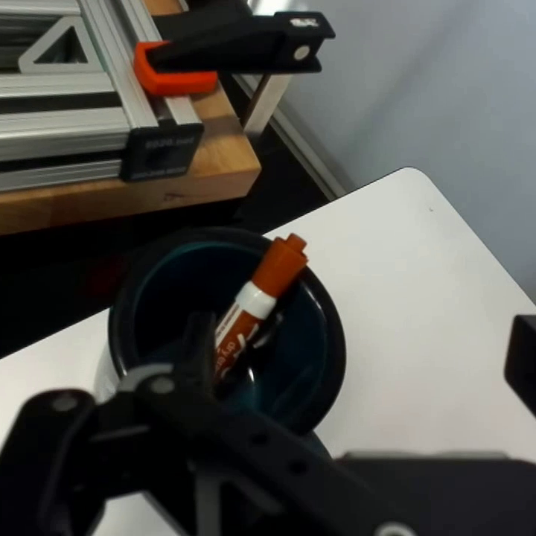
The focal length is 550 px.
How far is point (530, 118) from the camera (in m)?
1.047
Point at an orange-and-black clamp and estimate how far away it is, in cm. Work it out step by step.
Location: (257, 45)
Edge pixels: (135, 71), (334, 34)
Size in the image = sqrt((334 - 135)^2 + (71 - 34)^2) = 202 px
Physical size ≈ 10.9 cm
Distance = focal length * physical size / size in the image = 550 * 10.9 / 202 = 29.7 cm
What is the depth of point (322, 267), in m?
0.384
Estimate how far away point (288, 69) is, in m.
0.302
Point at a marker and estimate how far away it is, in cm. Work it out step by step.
Location: (280, 266)
Edge pixels: (236, 295), (267, 316)
Size in the image = sqrt((267 - 236)^2 + (316 - 295)^2) = 37 px
Physical size ≈ 1.6 cm
Distance = focal length * physical size / size in the image = 550 * 1.6 / 37 = 23.8 cm
